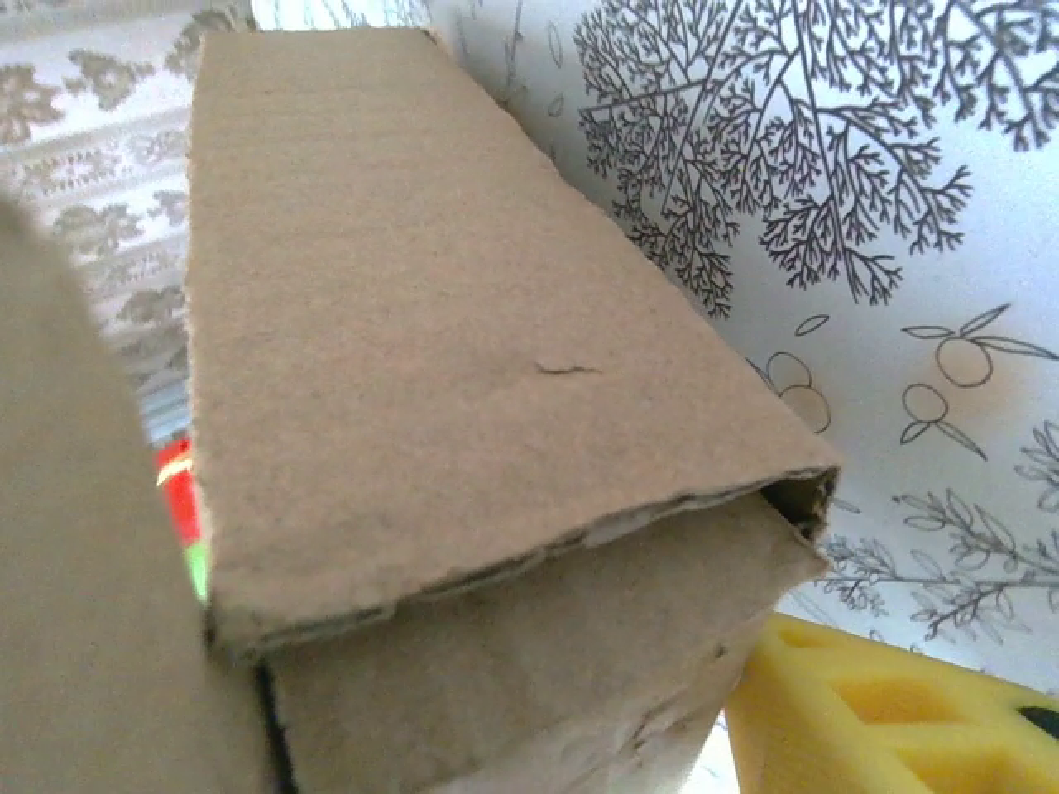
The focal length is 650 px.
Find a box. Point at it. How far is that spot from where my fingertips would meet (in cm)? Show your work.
Where the fingertips would meet: at (542, 642), depth ~ 9.3 cm
Box: at (508, 511), depth ~ 5.9 cm
Ahead = object depth - fingertip depth = 5.9 - 9.3 = -3.4 cm
Right of the fingertips ~ -0.3 cm
Down from the fingertips ~ -2.5 cm
Straight-line distance = sqrt(ahead**2 + right**2 + down**2) = sqrt((-3.4)**2 + (-0.3)**2 + (-2.5)**2) = 4.2 cm
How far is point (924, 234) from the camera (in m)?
0.08
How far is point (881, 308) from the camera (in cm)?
8.6
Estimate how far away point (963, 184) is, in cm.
6.9
